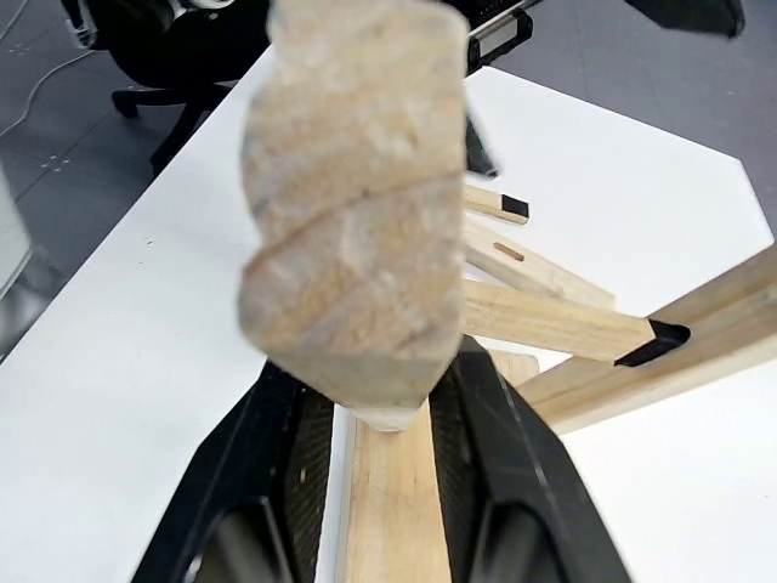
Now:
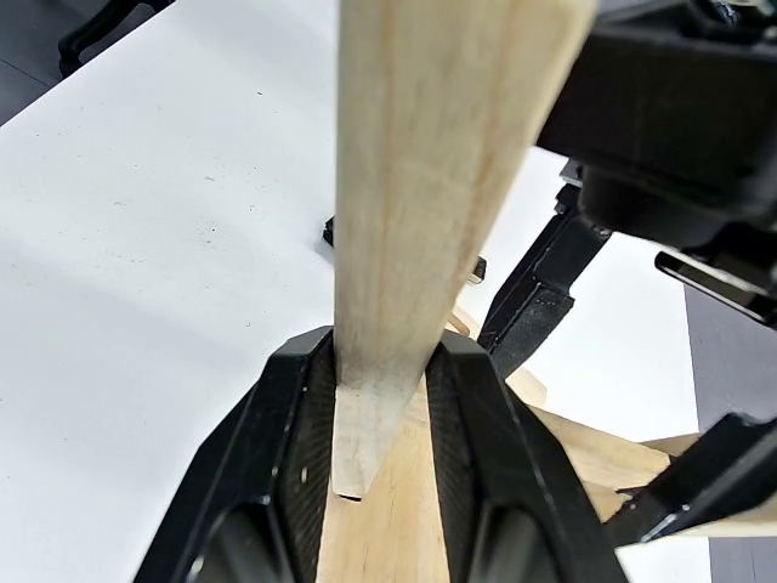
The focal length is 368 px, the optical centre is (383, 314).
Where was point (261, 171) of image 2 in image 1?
hidden
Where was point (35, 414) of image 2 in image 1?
[216, 342]
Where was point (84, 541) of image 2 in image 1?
hidden
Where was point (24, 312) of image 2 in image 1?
[196, 283]
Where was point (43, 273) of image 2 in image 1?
[202, 258]
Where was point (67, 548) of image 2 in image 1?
hidden
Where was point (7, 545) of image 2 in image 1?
[211, 424]
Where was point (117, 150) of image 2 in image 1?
[229, 177]
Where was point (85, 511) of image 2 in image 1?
hidden
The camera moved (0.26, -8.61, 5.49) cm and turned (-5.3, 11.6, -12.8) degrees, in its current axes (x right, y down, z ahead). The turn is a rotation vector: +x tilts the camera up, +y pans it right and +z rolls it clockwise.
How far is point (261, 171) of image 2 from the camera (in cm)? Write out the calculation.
Match in image 1: hidden, so can't triangulate
Depth ≈ 29.0 cm
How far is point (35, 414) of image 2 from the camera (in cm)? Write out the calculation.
Match in image 1: (216, 342)
Lens distortion: small
With the camera's turn undone = (216, 342) rotated by (5.3, -11.6, 12.8) degrees = (117, 258)
Parallax in y = 258 − 414 = -156 px
Pixels from centre = 258 − 314 = -56 px
Depth = (focal length × move down − pixels from centre × move ahead) / parallax = (368 × (-8.61) − (-56) × 5.49) / (-156) = (-3168.48 − (-307.44)) / (-156) = -2861.04 / (-156) = 18.3 cm
